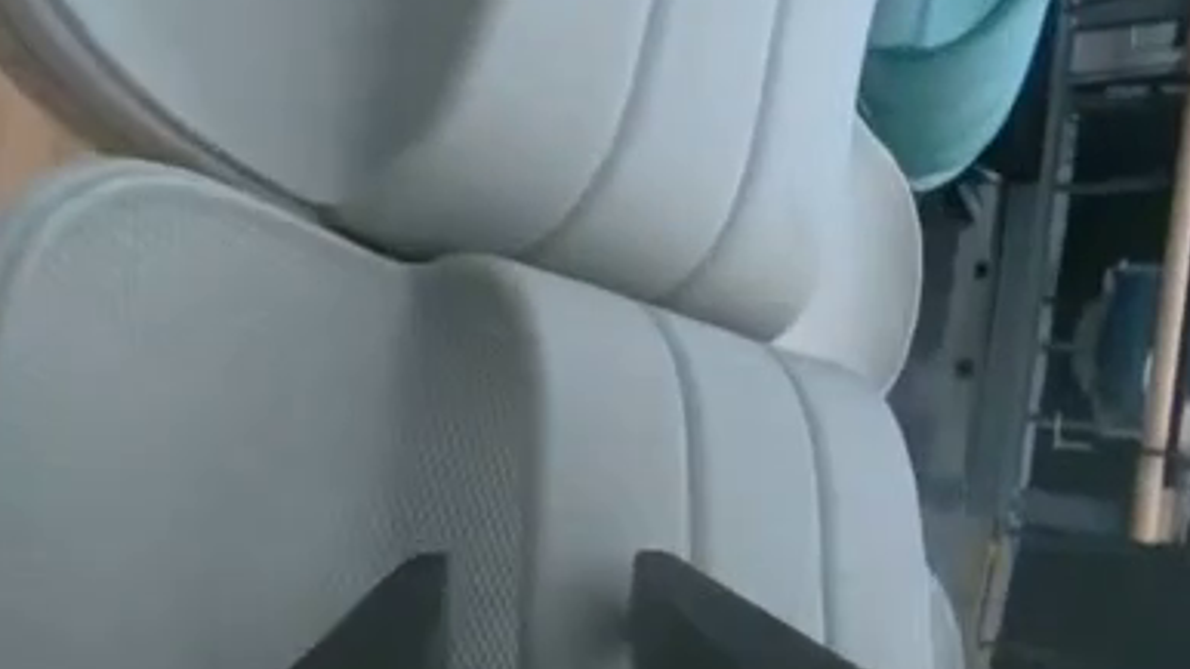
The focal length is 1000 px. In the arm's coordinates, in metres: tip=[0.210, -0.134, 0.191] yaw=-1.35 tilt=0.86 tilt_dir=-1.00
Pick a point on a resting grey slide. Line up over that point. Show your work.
Resting grey slide: at (504, 50)
Going straight down, the gripper lands at: (553, 585)
Offset right in the image ~ 0.008 m, ignoring height (the point only appears left of the landing spot because of the viewpoint)
Offset up in the image ~ 0.061 m
Image right, in the arm's axes = (cos(yaw), sin(yaw)) = (cos(-1.35), sin(-1.35)) = (0.219, -0.976)
Image up, in the arm's axes = (-sin(yaw), cos(yaw)) = (0.976, 0.219)
Move = offset right * image right + offset up * image up = 0.008 * (0.219, -0.976) + 0.061 * (0.976, 0.219) = (0.061, 0.006) m
Target = tip + move = (0.210, -0.134) + (0.061, 0.006) = (0.271, -0.128) m
Distance to move = sqrt(0.061**2 + 0.006**2) = 0.061 m
Already lined up (within 0.02 m)? 0.061 >= 0.02, so no
